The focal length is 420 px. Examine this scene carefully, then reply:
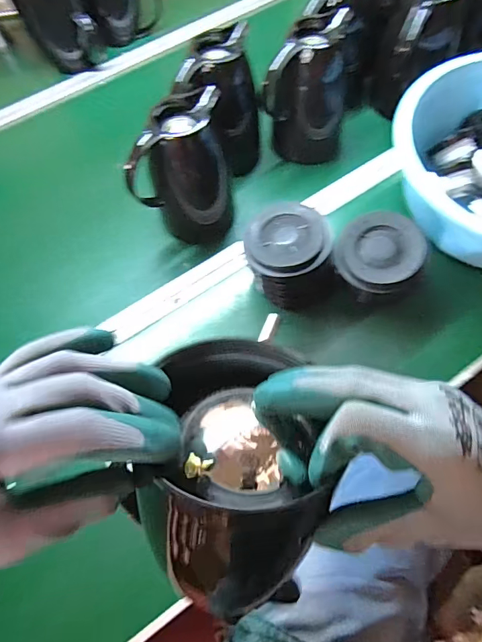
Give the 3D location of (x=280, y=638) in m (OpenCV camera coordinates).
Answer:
(0.038, 0.299, 0.404)

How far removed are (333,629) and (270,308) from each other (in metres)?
0.409

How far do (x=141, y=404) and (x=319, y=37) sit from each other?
2.062ft

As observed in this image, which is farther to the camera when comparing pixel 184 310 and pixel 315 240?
pixel 184 310

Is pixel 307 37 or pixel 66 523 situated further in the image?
pixel 307 37

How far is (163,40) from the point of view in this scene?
94.0 centimetres

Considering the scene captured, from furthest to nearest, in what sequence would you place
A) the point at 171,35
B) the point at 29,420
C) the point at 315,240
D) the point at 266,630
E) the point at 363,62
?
the point at 171,35, the point at 363,62, the point at 315,240, the point at 266,630, the point at 29,420

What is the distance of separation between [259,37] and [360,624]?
103.0cm

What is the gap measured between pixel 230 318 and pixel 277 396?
41.9cm

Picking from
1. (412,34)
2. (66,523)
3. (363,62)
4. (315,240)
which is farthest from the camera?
(363,62)

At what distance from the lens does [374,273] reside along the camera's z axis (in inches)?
22.60

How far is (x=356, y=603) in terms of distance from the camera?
40.8 centimetres

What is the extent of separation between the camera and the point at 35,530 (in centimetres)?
21.1

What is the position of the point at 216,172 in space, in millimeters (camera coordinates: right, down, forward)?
(-35, -216, 613)

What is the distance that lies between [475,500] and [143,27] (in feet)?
3.499

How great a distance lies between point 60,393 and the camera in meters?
0.203

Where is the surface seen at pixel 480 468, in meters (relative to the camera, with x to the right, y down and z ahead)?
(0.111, 0.068, 0.195)

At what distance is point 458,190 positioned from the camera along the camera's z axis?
655 mm

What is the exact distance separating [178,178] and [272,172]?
23.8 cm

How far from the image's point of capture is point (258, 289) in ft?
2.193

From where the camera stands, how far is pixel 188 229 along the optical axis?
702mm

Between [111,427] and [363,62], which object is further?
[363,62]

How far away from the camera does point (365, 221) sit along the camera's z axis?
59.6cm
